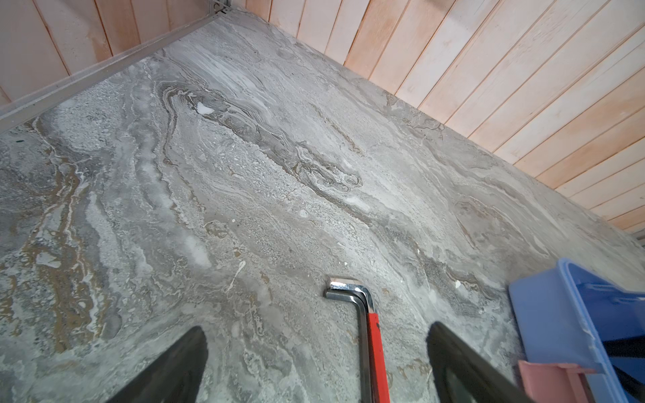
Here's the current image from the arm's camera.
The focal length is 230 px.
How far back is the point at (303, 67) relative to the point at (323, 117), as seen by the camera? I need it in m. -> 0.059 metres.
